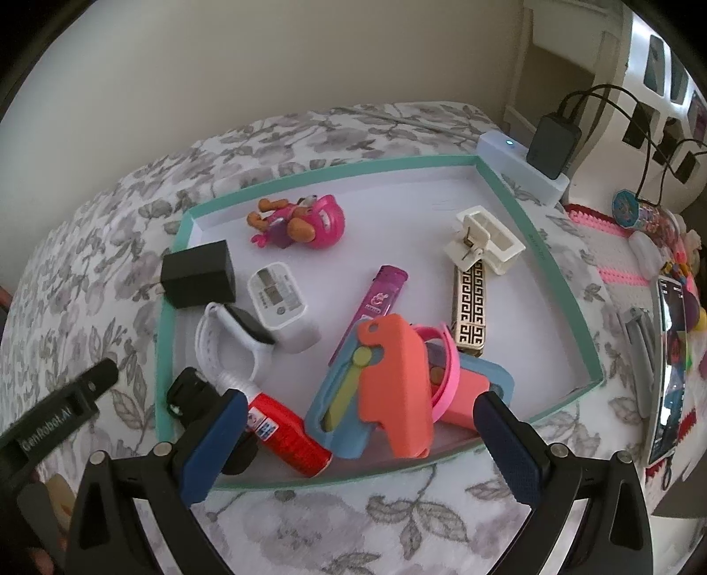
Which one is more in the foreground, the surface at <297, 390> or the surface at <245, 440>? -> the surface at <245, 440>
In this picture, how far from the camera is the surface at <383, 83>? -> 34.0 centimeters
Camera-to-surface at <485, 377> range? -> 14.0 centimeters
Can you tell how far the tray located at <167, 336> is from the camera? -> 16.2 centimeters
